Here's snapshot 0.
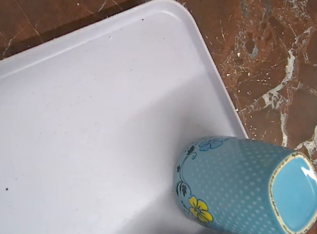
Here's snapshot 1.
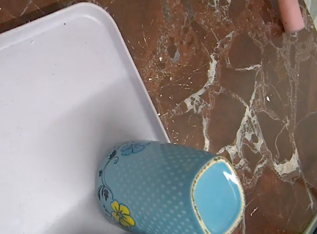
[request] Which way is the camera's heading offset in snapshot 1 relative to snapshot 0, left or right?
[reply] right
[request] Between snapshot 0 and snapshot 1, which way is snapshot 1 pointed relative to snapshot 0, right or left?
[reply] right
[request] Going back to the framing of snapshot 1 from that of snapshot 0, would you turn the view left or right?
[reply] right
